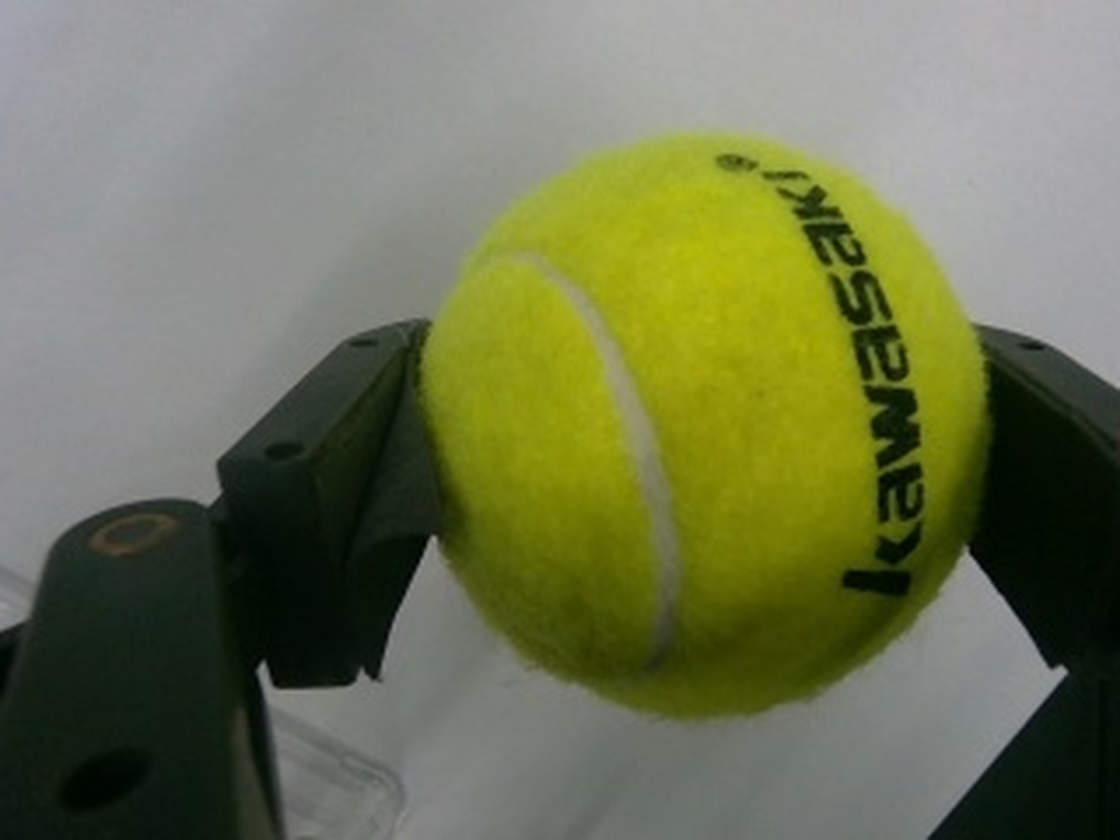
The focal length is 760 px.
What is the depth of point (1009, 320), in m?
0.172
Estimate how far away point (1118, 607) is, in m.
0.073
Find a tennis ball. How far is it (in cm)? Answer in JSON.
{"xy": [705, 372], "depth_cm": 5.8}
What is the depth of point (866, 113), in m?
0.159
